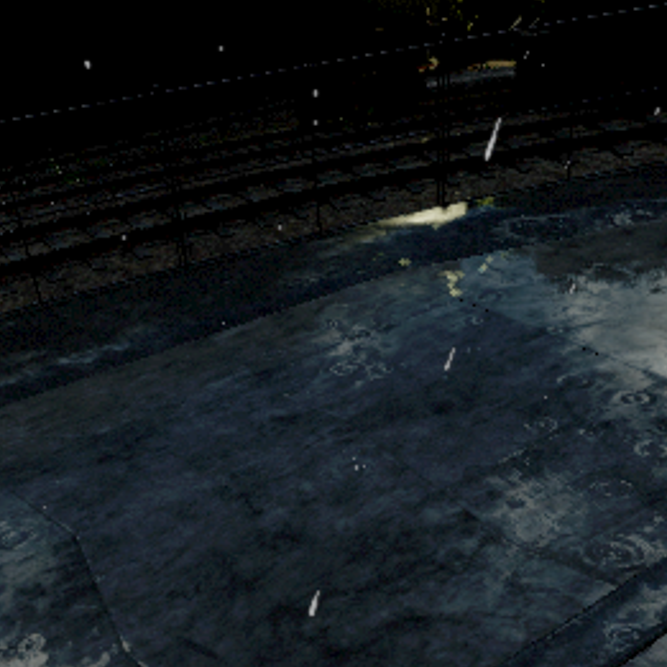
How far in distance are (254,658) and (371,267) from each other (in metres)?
7.19

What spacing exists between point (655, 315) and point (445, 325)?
1.71 meters

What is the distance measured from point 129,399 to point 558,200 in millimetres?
7699

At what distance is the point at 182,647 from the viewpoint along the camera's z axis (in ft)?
12.4

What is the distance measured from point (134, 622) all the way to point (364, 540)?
4.51 ft

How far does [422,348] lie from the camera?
7.21 meters

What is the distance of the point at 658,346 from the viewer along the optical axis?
6.80 m

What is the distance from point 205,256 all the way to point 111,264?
1.29 meters

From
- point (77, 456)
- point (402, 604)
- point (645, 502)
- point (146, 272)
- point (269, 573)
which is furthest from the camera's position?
point (146, 272)

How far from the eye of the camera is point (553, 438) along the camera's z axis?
5.53m

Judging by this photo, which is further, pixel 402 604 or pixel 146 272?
pixel 146 272

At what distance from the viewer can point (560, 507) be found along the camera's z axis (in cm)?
474

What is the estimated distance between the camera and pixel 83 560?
4545 millimetres

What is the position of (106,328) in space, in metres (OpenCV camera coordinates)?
(-2.56, -0.03, 9.11)

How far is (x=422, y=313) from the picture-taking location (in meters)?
8.05

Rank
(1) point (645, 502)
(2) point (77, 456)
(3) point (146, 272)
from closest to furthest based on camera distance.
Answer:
(1) point (645, 502)
(2) point (77, 456)
(3) point (146, 272)

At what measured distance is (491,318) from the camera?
7744 mm

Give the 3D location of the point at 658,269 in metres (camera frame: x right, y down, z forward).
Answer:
(3.07, -0.52, 8.57)

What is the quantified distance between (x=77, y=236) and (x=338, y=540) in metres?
9.84

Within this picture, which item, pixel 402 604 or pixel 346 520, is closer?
pixel 402 604

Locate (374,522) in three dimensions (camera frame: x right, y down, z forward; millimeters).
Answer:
(236, 1117, 4725)

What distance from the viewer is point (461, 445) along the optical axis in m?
5.52

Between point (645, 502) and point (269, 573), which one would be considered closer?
point (269, 573)
